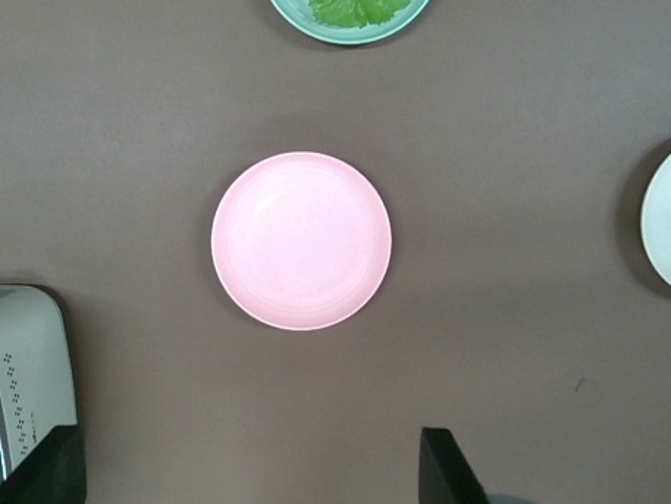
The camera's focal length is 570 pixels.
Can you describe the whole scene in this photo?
A camera looks down on a plain brownish-grey surface with a round pink plate near the middle. A green dish holding a leafy green item is cut off at the top, a white round object is cut off at the right, and a pale appliance-like object sits at the left. Two dark gripper fingers show along the bottom edge.
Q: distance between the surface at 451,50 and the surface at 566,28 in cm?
around 12.7 cm
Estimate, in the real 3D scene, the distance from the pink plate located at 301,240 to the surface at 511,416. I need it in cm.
around 33.0 cm
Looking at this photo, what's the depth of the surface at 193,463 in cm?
around 67.9 cm
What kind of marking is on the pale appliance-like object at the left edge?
Rows of small dark dots
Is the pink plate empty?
Yes, it's empty
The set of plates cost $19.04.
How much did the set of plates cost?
The set of plates cost $19.04.
